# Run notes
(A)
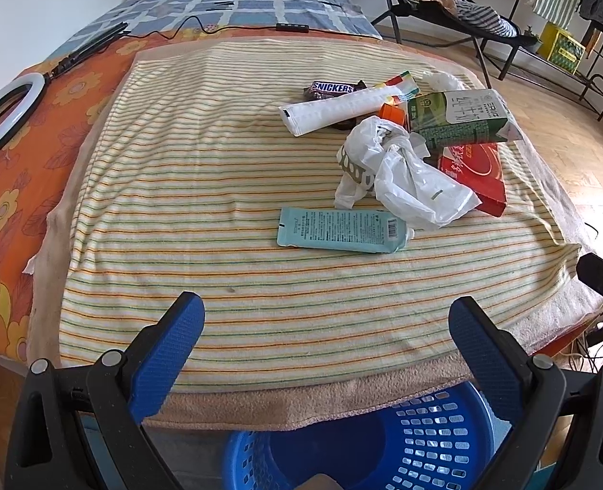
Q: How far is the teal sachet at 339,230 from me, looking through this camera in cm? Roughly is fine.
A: Approximately 23cm.
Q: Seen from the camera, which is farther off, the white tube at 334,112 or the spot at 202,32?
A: The spot at 202,32.
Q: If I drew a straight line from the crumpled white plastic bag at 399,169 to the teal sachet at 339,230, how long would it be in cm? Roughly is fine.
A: Approximately 7cm.
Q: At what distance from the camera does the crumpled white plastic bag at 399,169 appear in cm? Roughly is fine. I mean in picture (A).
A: Approximately 23cm.
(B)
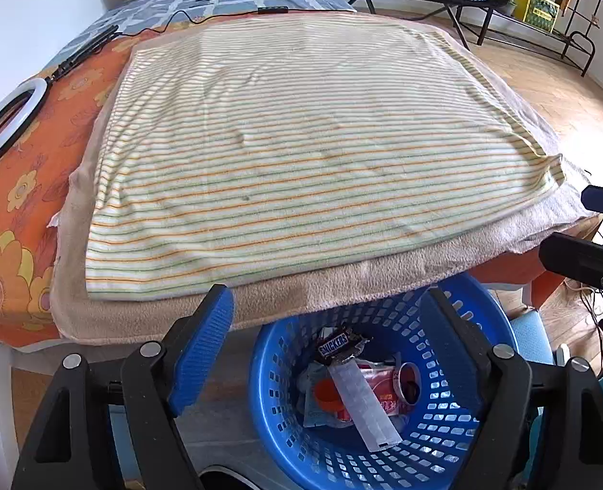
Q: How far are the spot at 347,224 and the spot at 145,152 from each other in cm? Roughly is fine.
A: Approximately 20cm.
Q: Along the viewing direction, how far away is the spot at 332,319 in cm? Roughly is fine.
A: Approximately 39cm.
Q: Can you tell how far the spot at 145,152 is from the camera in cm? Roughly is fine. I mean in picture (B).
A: Approximately 25cm.
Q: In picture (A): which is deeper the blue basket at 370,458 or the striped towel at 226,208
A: The blue basket.
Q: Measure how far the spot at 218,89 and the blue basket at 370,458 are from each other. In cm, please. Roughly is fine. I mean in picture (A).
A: Approximately 56cm.
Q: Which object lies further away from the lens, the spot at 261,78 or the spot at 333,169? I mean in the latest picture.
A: The spot at 261,78.
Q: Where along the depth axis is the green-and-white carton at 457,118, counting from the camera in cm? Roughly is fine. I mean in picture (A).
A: Approximately 25cm.
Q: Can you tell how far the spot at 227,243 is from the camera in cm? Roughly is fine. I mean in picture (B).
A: Approximately 21cm.
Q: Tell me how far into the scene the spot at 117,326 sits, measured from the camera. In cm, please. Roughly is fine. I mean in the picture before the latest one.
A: Approximately 18cm.
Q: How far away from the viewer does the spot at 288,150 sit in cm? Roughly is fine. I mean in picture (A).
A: Approximately 28cm.
